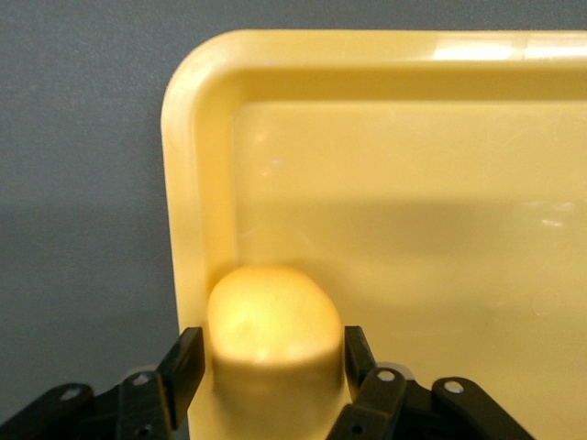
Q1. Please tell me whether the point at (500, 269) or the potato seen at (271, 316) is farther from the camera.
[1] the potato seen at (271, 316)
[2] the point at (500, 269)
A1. 2

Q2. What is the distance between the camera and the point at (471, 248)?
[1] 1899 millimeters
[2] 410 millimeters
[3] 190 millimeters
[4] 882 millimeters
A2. 3

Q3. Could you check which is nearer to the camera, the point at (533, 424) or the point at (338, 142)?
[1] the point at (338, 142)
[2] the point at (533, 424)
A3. 1

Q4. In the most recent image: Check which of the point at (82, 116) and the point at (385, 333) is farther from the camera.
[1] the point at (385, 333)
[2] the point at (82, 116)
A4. 1

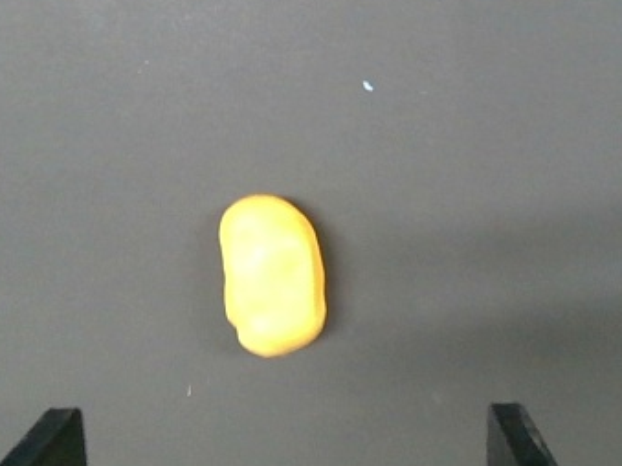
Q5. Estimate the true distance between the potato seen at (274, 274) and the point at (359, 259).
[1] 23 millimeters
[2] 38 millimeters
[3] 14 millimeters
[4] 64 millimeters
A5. 4

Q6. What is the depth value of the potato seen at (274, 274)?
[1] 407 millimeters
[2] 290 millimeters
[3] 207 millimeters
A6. 1

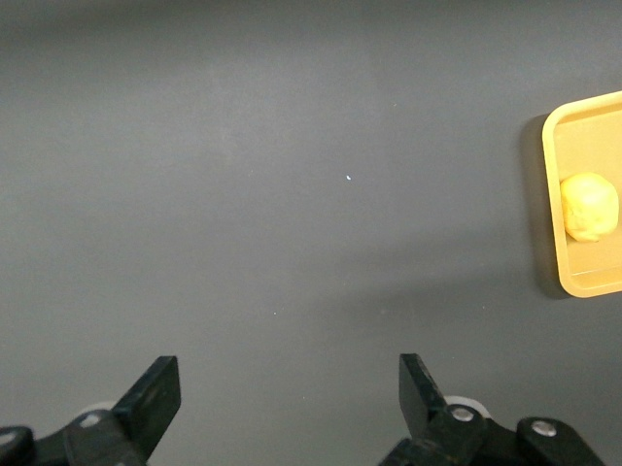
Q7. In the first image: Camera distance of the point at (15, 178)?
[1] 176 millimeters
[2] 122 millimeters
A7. 1

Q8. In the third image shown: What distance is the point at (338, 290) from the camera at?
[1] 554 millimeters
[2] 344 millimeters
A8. 1

